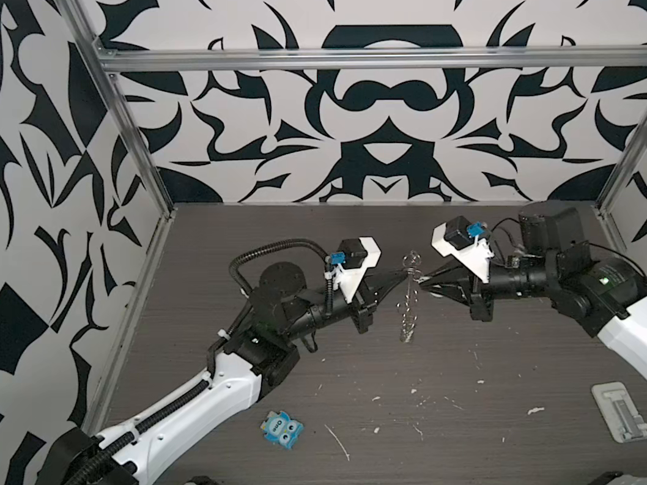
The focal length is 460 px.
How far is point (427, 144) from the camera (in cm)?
114.1
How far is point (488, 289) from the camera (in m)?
0.610
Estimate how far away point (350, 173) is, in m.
1.205
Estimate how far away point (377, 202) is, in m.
1.267
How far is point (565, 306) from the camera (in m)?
0.527
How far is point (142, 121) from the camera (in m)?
1.069
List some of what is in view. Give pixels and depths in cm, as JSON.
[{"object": "silver keyring with keys", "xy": [433, 344], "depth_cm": 97.3}, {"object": "blue owl eraser", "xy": [280, 427], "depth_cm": 85.0}]
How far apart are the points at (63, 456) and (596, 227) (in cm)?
121.3
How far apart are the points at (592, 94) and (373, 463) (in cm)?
90.3
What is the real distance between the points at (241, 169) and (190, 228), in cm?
21.5
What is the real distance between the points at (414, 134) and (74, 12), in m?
0.723
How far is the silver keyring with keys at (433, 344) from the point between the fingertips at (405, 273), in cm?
33.0
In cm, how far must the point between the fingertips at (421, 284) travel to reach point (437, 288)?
2.5
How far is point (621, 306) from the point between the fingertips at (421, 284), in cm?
26.8
